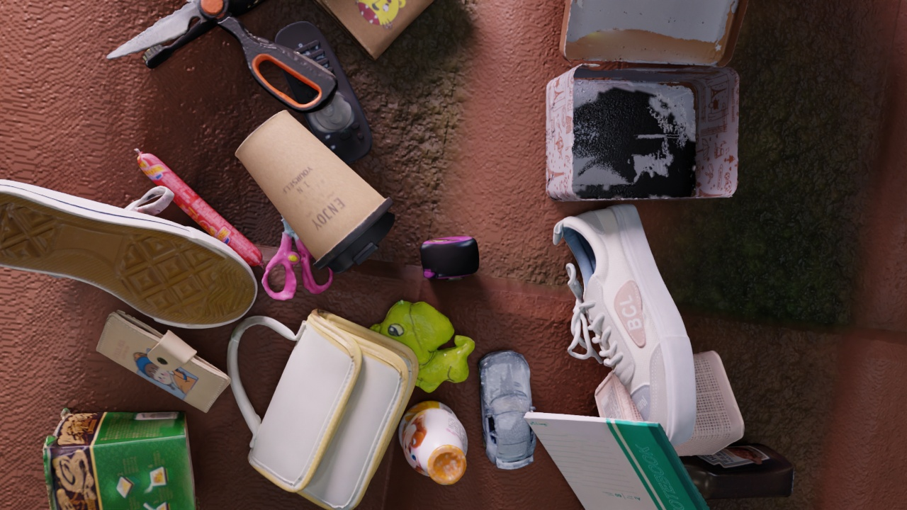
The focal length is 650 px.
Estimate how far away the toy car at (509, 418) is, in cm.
66.9
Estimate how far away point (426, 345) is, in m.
0.632
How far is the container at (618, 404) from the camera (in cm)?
66.2
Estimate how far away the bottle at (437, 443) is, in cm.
61.8
